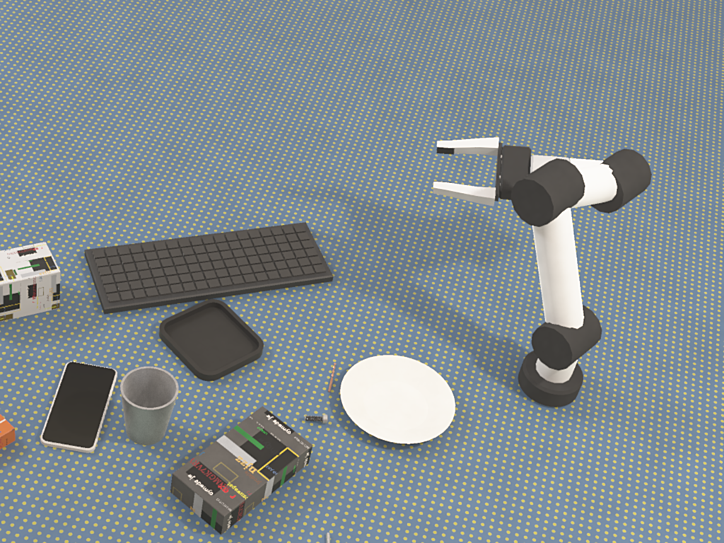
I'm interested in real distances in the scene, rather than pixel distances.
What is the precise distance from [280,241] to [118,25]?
65.7 centimetres

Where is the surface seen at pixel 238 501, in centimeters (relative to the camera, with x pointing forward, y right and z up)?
(165.3, -15.6, -29.0)

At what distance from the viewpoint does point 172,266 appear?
197.8cm

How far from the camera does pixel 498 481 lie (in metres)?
1.802

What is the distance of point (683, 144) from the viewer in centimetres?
248.3

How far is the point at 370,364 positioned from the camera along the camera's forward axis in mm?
1900

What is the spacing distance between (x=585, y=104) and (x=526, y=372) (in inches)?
31.23

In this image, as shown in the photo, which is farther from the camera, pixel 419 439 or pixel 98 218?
pixel 98 218

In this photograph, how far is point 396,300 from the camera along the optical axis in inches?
80.07

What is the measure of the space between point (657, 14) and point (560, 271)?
122.0cm

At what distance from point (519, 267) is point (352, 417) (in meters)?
0.471

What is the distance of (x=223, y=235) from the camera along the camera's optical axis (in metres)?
2.050

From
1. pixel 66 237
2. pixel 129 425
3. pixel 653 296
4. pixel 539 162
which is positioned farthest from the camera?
pixel 653 296

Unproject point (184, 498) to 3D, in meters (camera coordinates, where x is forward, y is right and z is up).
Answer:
(1.676, -0.227, -0.290)

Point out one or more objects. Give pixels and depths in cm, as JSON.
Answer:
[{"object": "keyboard", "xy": [206, 266], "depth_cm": 199.1}, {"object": "cup", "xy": [148, 394], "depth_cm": 175.7}]

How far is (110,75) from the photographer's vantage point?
2.336 m

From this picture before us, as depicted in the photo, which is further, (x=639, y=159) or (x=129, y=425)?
(x=639, y=159)

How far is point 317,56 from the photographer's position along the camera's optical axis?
2.491 meters
